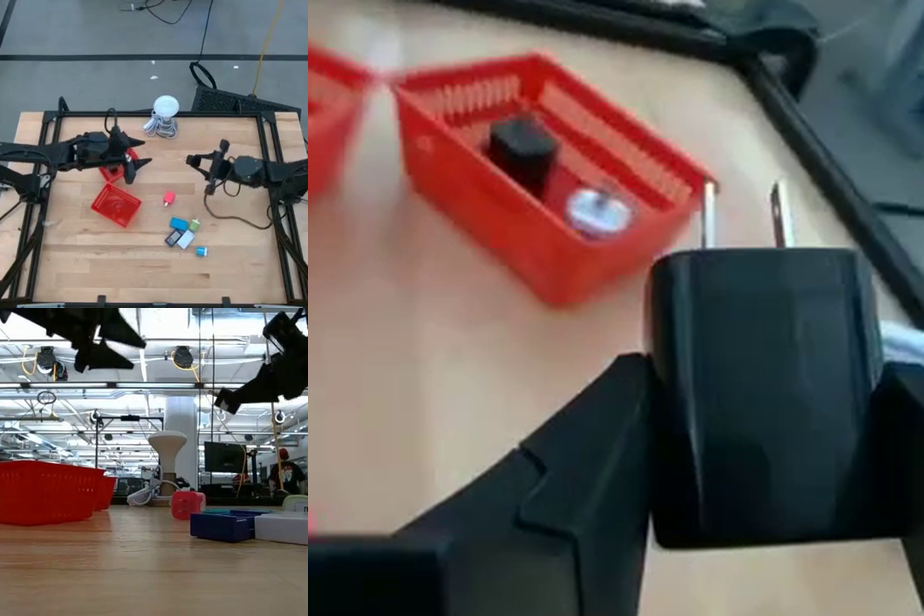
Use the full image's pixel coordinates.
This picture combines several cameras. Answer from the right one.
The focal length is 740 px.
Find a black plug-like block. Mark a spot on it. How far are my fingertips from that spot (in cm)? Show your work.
Where the fingertips would meet: at (764, 387), depth ≈ 10.9 cm
Black plug-like block: at (763, 389), depth ≈ 9.2 cm
Ahead = object depth - fingertip depth = 9.2 - 10.9 = -1.7 cm
Right of the fingertips ≈ -0.2 cm
Down from the fingertips ≈ -0.3 cm
Distance = sqrt(ahead^2 + right^2 + down^2) = sqrt((-1.7)^2 + (-0.2)^2 + (-0.3)^2) = 1.7 cm
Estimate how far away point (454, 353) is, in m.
0.327
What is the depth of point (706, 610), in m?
0.276
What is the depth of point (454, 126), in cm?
41.5
